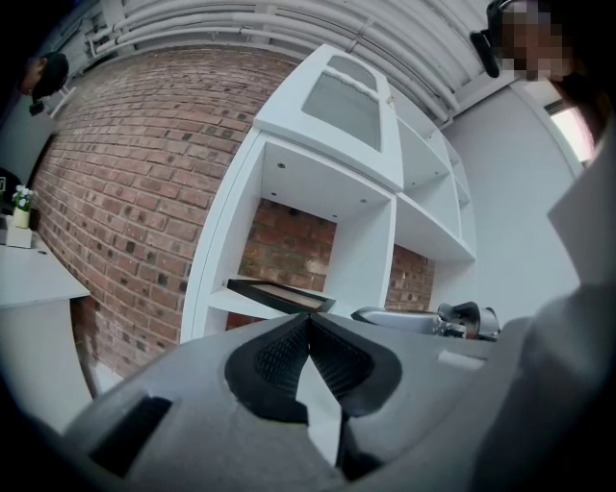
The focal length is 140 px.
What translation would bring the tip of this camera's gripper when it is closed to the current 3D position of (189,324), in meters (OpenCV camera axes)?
(-0.155, 0.046, 0.026)

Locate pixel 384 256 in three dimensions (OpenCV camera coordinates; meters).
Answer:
(0.139, 0.022, 0.247)

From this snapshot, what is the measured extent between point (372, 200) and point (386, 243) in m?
0.099

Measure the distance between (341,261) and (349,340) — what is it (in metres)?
0.326

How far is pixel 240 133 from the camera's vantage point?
0.474 m

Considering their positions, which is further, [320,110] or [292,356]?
[320,110]

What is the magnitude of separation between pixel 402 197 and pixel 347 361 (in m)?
0.324

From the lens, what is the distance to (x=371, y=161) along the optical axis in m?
0.231

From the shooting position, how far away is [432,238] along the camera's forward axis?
1.355 ft

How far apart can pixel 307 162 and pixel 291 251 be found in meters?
0.320

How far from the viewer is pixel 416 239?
1.545 feet

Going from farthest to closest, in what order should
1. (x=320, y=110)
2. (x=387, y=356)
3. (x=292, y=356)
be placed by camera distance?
(x=320, y=110)
(x=292, y=356)
(x=387, y=356)

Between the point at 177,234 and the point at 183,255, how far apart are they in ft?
0.232

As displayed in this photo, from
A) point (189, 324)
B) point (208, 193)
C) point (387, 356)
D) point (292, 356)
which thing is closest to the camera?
point (387, 356)

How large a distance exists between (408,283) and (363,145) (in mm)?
743

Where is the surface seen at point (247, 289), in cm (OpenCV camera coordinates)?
(-8.3, 6.3, 18.5)

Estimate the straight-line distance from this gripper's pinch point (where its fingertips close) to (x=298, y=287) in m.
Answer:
0.397

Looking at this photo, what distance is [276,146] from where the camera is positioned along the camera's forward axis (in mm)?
201

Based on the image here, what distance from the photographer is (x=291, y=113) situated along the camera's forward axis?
191 mm

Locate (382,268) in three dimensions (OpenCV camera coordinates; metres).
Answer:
(0.133, 0.045, 0.243)

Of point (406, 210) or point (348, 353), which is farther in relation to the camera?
point (406, 210)

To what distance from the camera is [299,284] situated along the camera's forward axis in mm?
494

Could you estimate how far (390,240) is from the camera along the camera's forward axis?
248 millimetres

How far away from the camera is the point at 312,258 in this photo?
1.701 ft

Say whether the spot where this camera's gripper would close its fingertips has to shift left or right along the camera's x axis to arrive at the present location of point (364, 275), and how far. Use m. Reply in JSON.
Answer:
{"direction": "right", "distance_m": 0.107}

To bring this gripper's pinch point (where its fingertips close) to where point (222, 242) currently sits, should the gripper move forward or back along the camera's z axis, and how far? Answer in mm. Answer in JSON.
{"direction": "forward", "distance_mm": 51}

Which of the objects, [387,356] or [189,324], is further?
[189,324]
